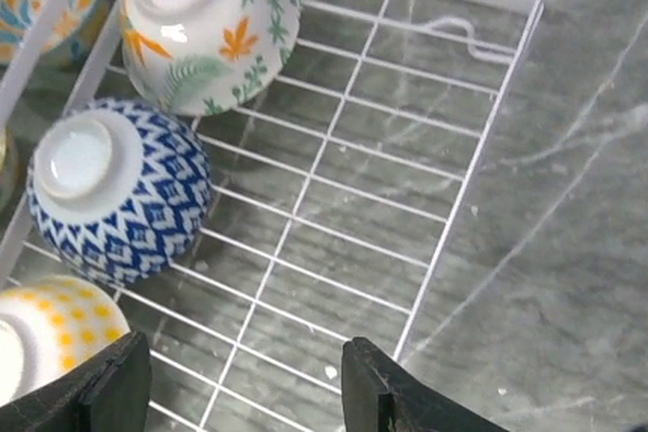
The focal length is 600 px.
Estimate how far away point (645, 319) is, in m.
0.322
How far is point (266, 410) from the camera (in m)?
0.347
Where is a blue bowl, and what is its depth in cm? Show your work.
Position in the image: (117, 171)
Edge pixels: (55, 123), (184, 252)
Size in pixels = sqrt((184 - 55)^2 + (252 - 123)^2) = 182 px
True size: about 10.0 cm
Depth = focal length * true size / size in pixels = 600 * 10.0 / 182 = 33.0 cm
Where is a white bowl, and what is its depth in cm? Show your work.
Position in the image: (212, 5)
Edge pixels: (123, 23), (298, 23)
Size in pixels = 298 - 123 = 175 px
True size: about 10.5 cm
Depth = focal length * true size / size in pixels = 600 * 10.5 / 175 = 36.0 cm
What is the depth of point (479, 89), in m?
0.351
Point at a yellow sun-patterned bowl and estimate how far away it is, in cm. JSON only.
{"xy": [30, 334], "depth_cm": 31.2}
